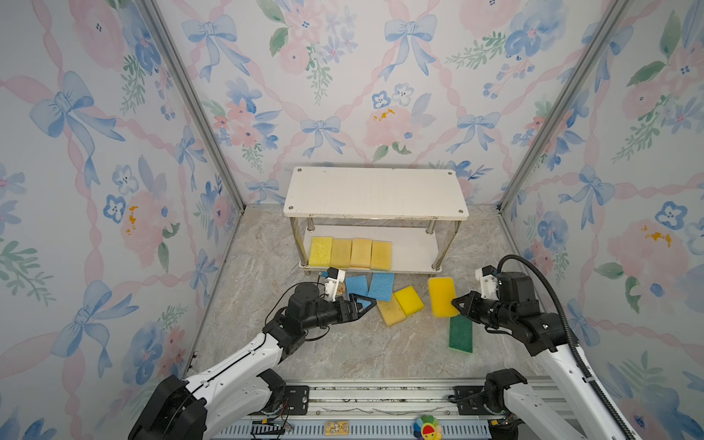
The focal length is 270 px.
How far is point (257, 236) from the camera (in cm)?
112.4
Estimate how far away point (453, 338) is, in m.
0.849
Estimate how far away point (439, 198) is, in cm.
77.4
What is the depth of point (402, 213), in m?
0.734
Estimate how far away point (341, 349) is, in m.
0.845
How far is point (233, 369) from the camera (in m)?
0.500
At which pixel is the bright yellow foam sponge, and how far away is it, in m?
(408, 298), 0.933 m
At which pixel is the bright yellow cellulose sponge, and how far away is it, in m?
(321, 250), 0.986 m
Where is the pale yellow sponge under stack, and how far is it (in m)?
(392, 312), 0.901 m
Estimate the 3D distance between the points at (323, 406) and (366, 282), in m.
0.396
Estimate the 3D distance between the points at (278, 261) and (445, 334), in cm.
64.6
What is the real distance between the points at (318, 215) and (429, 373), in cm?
56.3
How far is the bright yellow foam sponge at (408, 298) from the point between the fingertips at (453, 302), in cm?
19.3
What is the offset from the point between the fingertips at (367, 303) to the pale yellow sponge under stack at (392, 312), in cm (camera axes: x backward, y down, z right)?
-14.3, 6.7, 8.7
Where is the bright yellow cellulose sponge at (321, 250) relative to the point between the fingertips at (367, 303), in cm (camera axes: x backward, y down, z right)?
-22.8, -13.4, -15.8
